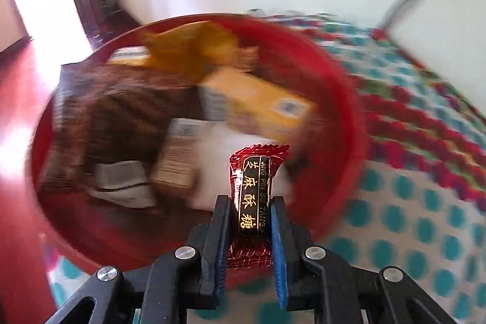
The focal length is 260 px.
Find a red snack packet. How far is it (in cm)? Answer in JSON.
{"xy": [254, 164], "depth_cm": 12.0}
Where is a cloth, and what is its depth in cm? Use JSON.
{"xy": [419, 212], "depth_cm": 18.5}
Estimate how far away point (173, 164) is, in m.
0.18
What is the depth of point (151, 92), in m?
0.18
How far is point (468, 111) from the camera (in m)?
0.27
